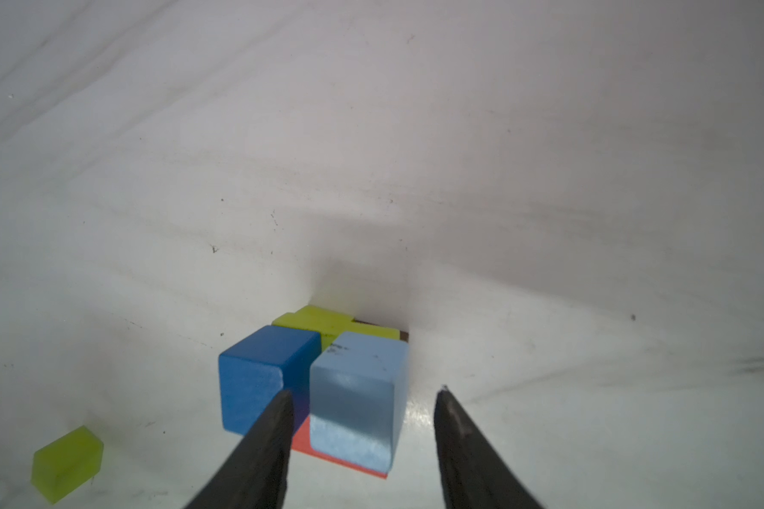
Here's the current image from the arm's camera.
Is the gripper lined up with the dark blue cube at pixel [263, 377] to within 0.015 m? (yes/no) no
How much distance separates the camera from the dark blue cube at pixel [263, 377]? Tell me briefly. Somewhere near 0.10 m.
